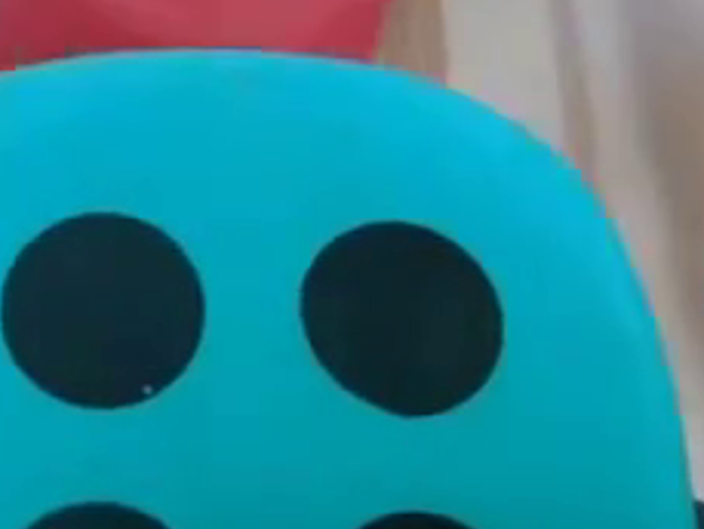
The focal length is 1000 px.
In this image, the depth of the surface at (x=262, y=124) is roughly 8.0 centimetres.
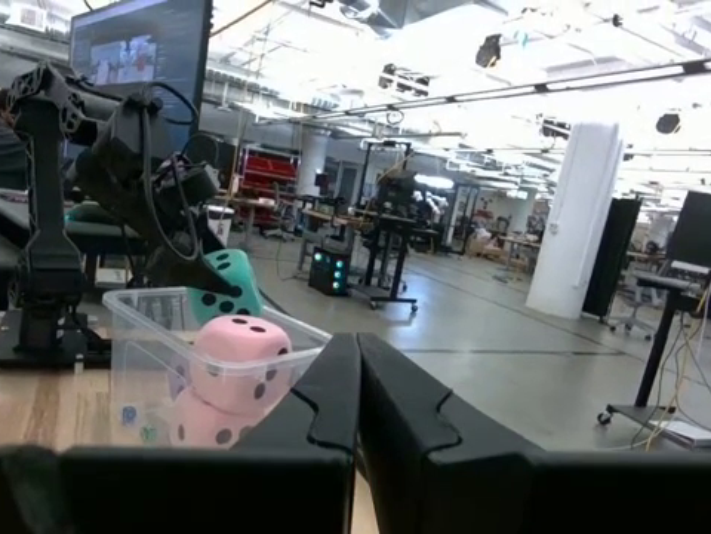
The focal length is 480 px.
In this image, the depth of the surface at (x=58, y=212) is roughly 63.4 centimetres.
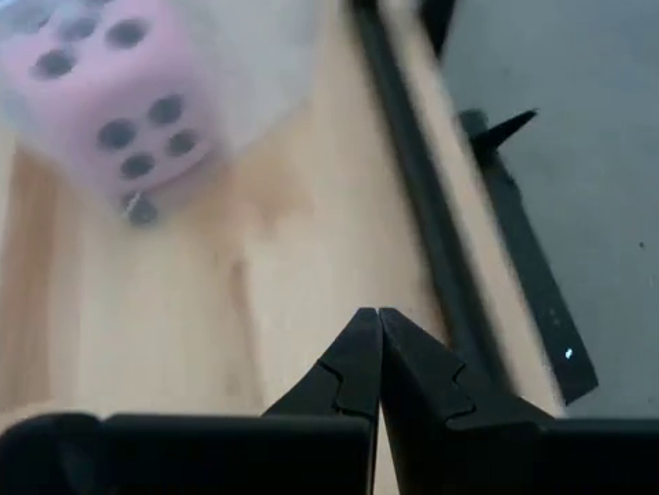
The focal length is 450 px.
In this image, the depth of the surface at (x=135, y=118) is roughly 20.0 centimetres.
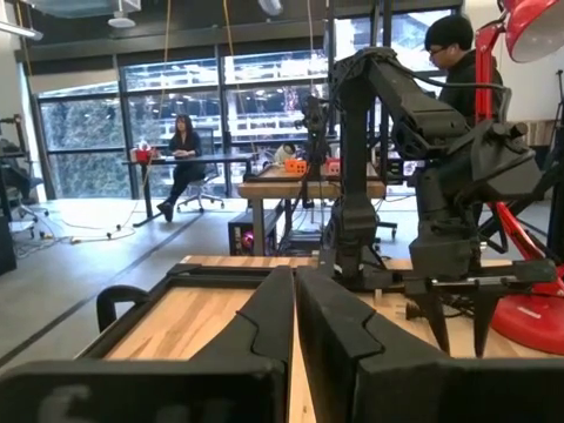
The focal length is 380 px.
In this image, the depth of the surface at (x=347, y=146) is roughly 68.0 centimetres.
